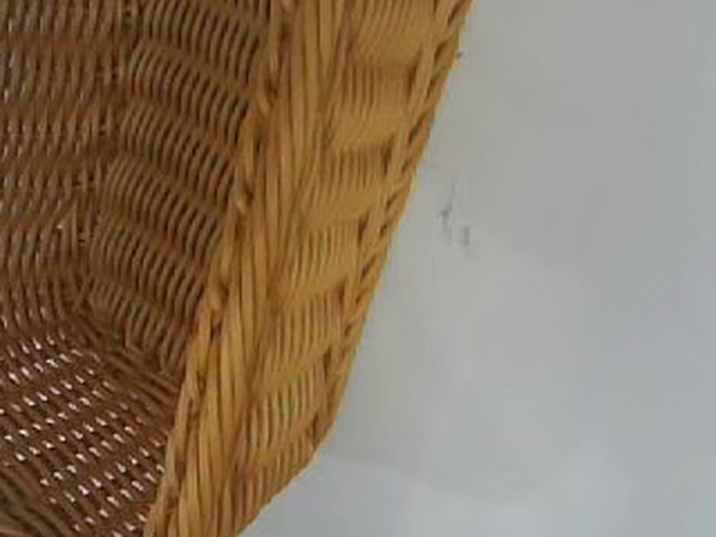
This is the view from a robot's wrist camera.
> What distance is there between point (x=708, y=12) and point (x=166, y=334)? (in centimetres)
19.8 centimetres
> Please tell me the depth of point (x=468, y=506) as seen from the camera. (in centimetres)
31.0 centimetres
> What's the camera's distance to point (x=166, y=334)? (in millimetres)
375 millimetres
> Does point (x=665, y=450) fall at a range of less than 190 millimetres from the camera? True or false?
false
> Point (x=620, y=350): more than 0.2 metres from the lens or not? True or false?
true
